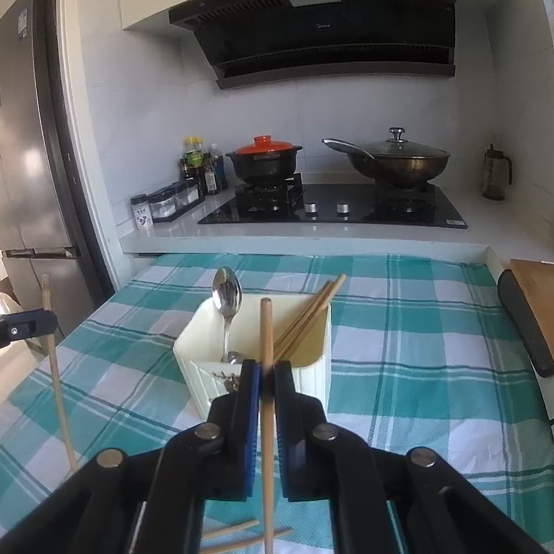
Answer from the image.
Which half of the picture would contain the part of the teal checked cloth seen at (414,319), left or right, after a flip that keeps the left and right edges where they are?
Right.
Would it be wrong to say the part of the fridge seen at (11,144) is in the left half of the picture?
No.
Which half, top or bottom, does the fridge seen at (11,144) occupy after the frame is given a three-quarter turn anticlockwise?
Top.
